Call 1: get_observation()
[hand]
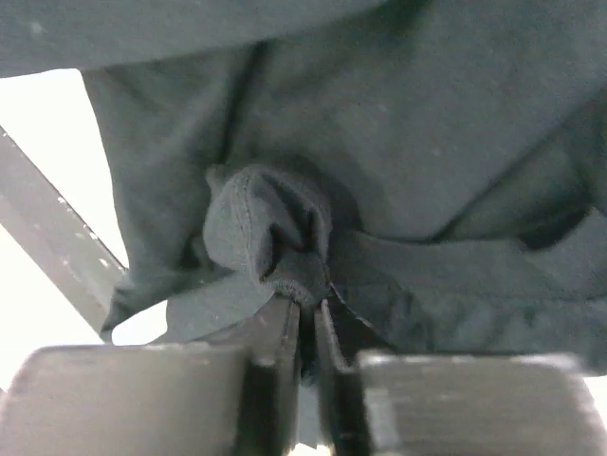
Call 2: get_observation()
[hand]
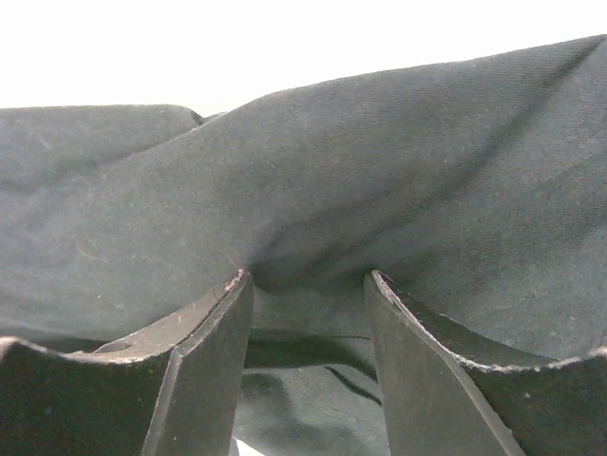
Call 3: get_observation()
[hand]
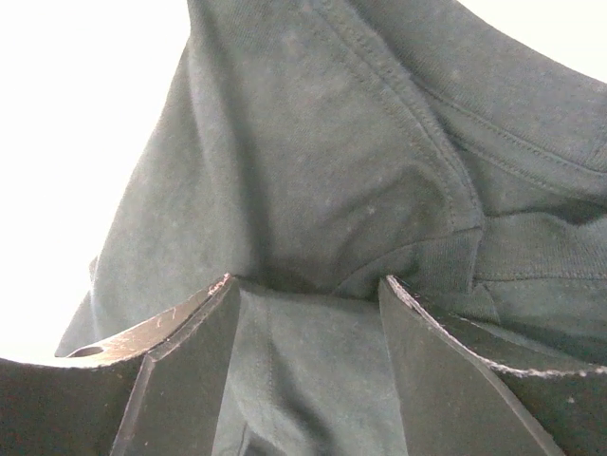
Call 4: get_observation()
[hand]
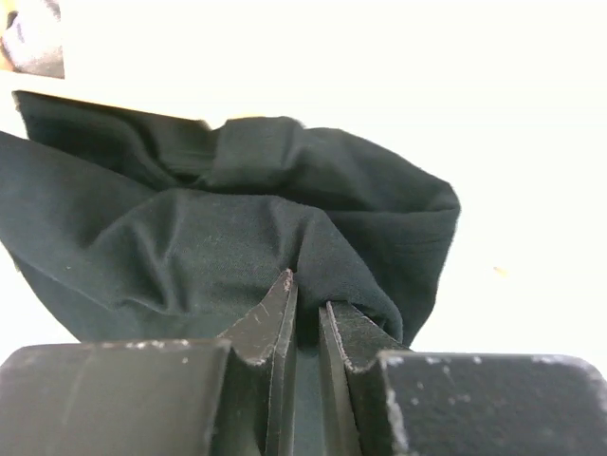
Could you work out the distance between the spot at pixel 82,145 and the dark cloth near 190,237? approx. 9 cm
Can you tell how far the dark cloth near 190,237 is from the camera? approx. 16 cm
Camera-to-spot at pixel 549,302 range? approx. 16 cm
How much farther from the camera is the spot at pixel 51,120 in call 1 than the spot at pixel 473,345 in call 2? 17 cm
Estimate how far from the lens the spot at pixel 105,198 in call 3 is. approx. 18 cm
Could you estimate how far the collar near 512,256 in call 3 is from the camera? approx. 11 cm
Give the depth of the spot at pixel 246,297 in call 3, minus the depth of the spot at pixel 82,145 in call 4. -4 cm
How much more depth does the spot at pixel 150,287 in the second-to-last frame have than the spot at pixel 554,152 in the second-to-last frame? approx. 7 cm
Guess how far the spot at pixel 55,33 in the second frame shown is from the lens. approx. 14 cm
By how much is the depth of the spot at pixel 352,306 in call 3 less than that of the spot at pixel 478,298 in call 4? 4 cm
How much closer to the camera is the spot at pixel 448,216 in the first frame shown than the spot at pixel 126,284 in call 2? 4 cm
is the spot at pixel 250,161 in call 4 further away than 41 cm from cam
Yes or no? no
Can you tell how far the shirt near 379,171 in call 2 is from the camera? approx. 13 cm
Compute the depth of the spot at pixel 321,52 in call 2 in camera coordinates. approx. 12 cm
